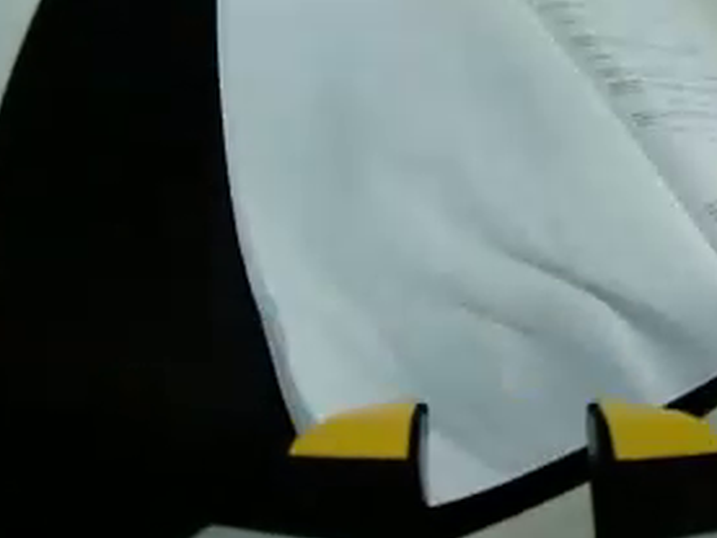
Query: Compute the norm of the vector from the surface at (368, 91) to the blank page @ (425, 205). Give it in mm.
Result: 68
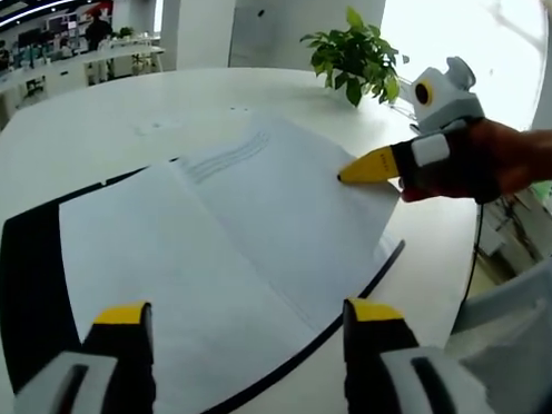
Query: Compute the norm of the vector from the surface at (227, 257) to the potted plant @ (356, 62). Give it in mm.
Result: 766
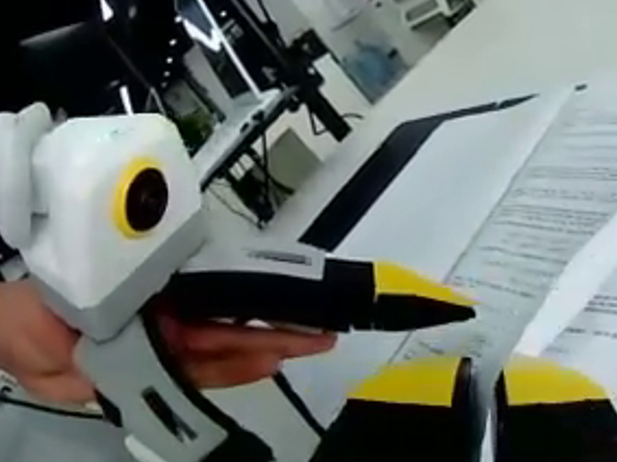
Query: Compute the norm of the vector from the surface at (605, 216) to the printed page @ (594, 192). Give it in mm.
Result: 22
